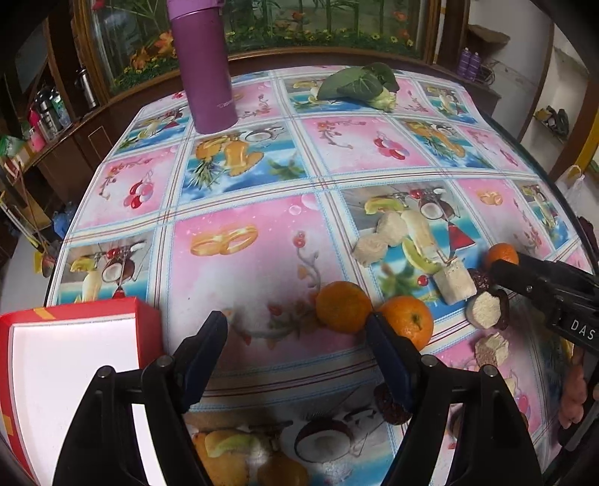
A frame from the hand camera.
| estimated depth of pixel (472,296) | 5.2 inches |
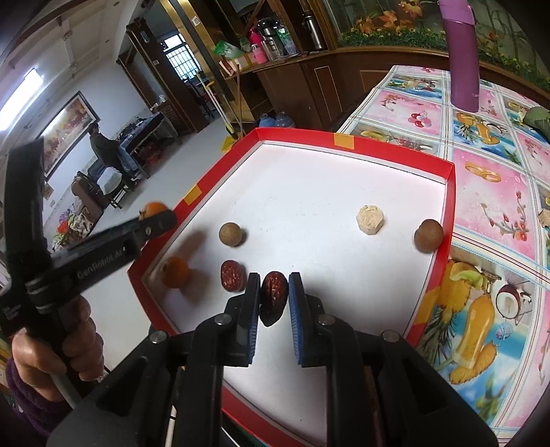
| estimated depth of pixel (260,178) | 9.9 inches |
